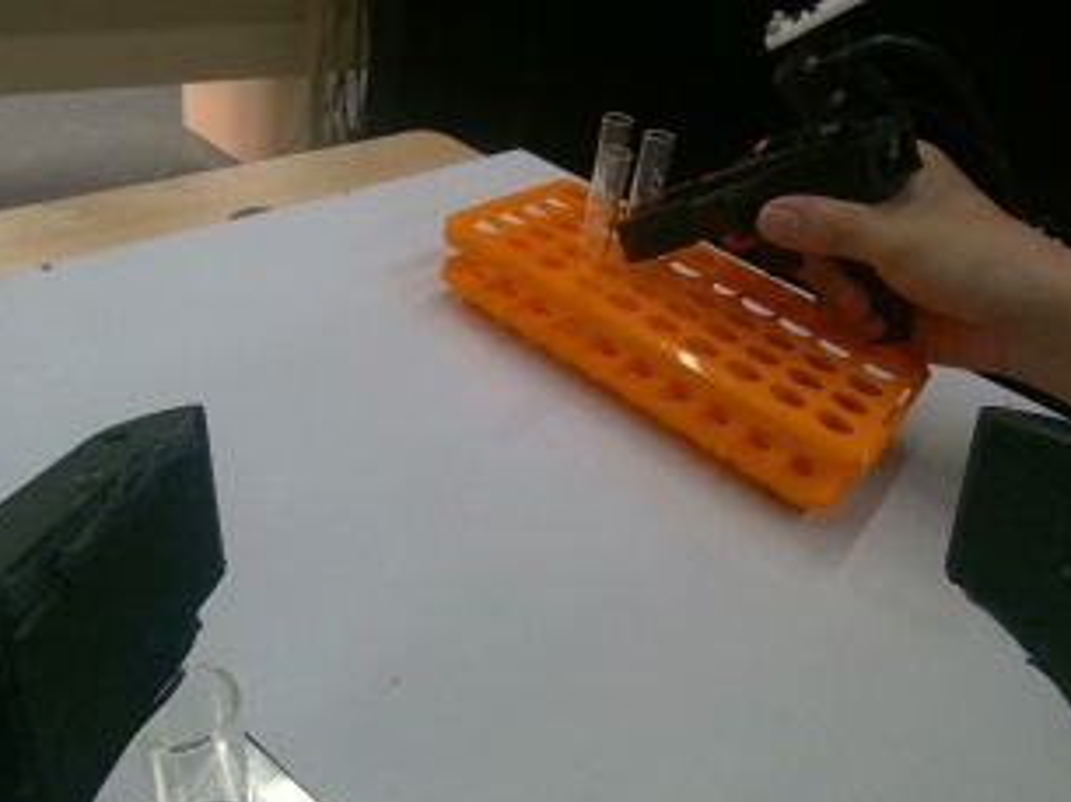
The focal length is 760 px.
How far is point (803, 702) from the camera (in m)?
0.27
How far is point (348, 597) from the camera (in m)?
0.27
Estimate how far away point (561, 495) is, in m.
0.33
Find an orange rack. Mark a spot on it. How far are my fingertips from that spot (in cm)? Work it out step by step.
Where the fingertips would meet: pixel (571, 433), depth ≈ 11.2 cm
Orange rack: pixel (712, 344), depth ≈ 36.1 cm
Ahead = object depth − fingertip depth = 36.1 − 11.2 = 24.9 cm
Right of the fingertips ≈ 8.9 cm
Down from the fingertips ≈ -3.8 cm
Straight-line distance = √(ahead² + right² + down²) = √(24.9² + 8.9² + (-3.8)²) = 26.7 cm
